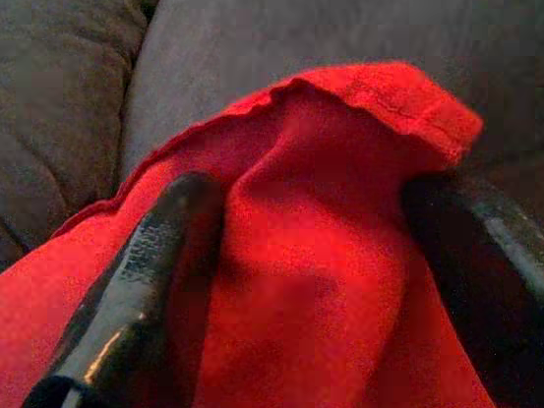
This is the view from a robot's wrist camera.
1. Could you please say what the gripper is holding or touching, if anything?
The gripper's fingers appear to be touching the red fabric.
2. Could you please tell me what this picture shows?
The picture shows a close-up of a piece of red fabric between two black gripper fingers, with a dark grey-brown upholstered surface behind it.
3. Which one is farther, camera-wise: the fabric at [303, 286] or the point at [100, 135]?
point at [100, 135]
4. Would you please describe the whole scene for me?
A red cloth with a folded, hemmed edge fills much of the view, with a shiny black gripper finger on either side. Behind it is a dark grey-brown, soft-looking surface with seams, which resembles a couch. The image is somewhat grainy and blurry.
